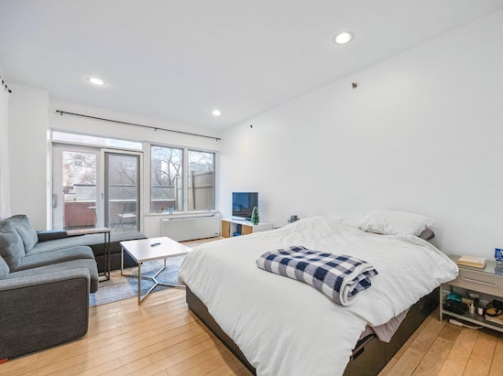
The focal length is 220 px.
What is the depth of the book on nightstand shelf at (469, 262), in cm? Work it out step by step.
Edges: (458, 259), (485, 264)
Real span ≈ 24.6 cm
Apparent span = √((485 - 458)² + (264 - 259)²) = 27 px
Distance from the camera = focal length · real span / apparent span = 220 · 24.6 / 27 = 200.4 cm
